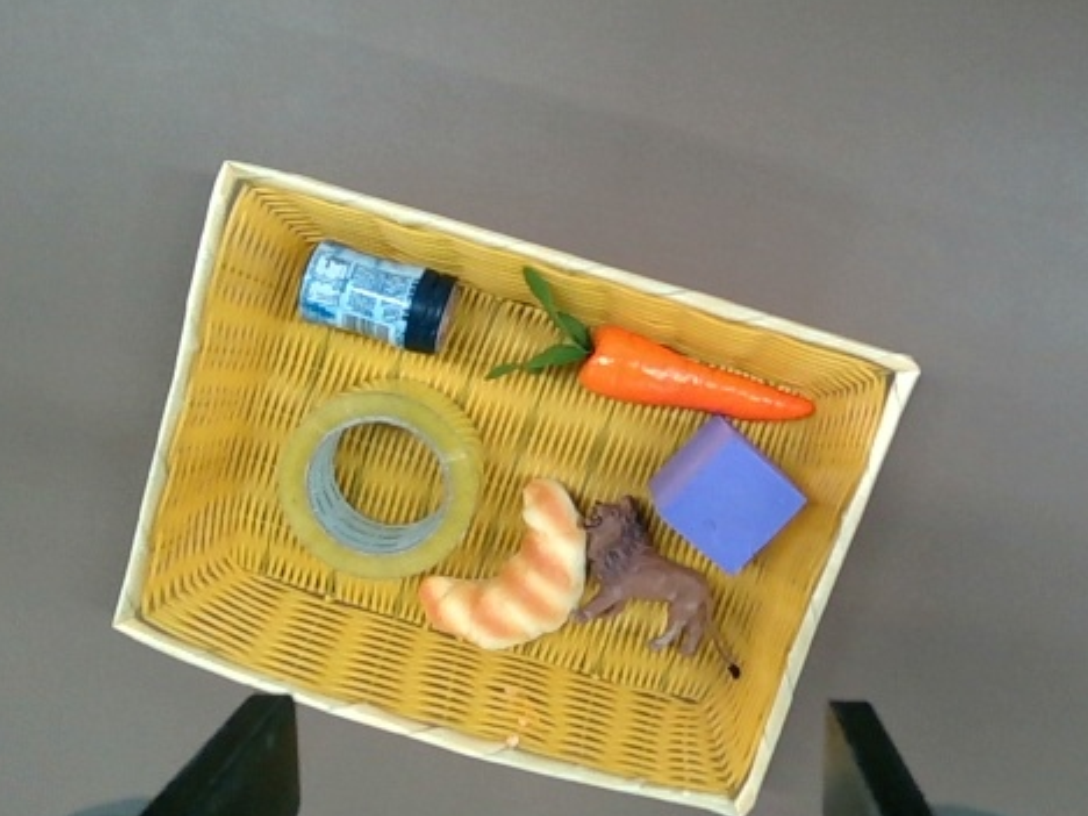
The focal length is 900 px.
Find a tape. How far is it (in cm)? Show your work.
Pixel: (361, 547)
Opposite edges: (280, 480), (480, 480)
Size in the image = 480 - 280 = 200 px
Actual size ≈ 11.2 cm
Distance from the camera = focal length · actual size / size in the image = 900 · 11.2 / 200 = 50.4 cm
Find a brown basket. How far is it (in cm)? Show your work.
Pixel: (228, 593)
Opposite edges: (170, 400), (827, 597)
Size in the image = √((827 - 170)² + (597 - 400)²) = 686 px
Actual size ≈ 38.2 cm
Distance from the camera = focal length · actual size / size in the image = 900 · 38.2 / 686 = 50.1 cm
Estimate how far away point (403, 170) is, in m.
0.533
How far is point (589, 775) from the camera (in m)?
0.522
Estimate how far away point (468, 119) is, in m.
0.529
